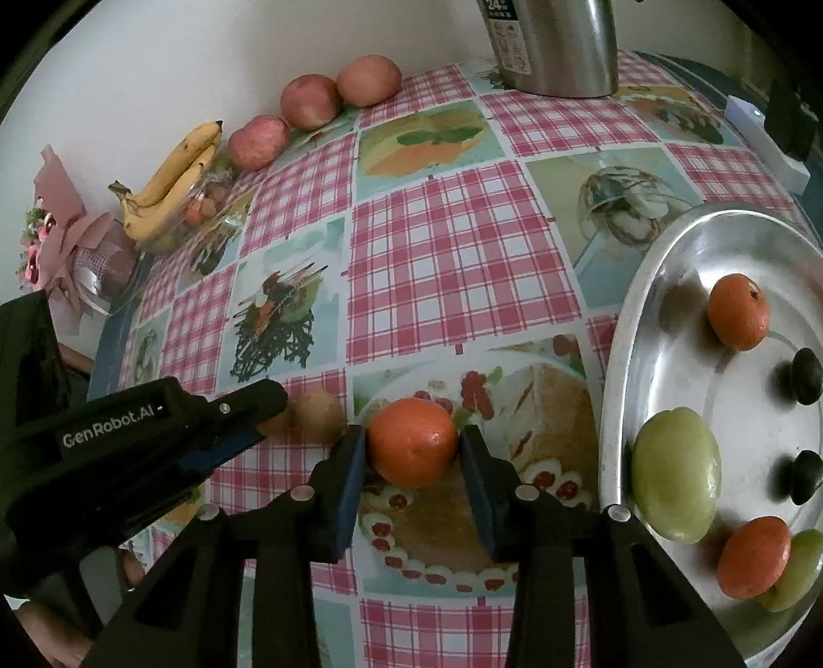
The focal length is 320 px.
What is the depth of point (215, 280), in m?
0.255
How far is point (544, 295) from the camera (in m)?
0.140
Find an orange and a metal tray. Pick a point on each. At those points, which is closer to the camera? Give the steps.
Orange: pixel (414, 443), depth ≈ 11.0 cm
Metal tray: pixel (619, 370), depth ≈ 8.9 cm
Depths: 8.9 < 11.0
Answer: metal tray
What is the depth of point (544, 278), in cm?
14.2
